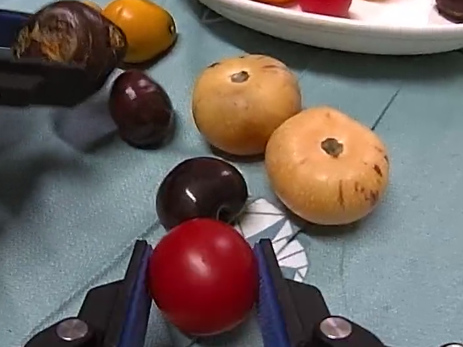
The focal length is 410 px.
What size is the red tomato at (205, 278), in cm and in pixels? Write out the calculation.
Actual size ≈ 3.1 cm
Edges: (169, 232), (239, 322)
Apparent size = sqrt((239 - 169)^2 + (322 - 232)^2) = 114 px
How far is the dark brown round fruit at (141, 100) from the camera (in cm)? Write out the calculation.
Actual size ≈ 3.3 cm
Edges: (141, 71), (141, 147)
Apparent size = 147 - 71 = 76 px
Depth = focal length * actual size / apparent size = 410 * 3.3 / 76 = 17.8 cm
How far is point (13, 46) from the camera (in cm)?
15.7
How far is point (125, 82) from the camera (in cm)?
17.1
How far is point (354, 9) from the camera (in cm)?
22.8
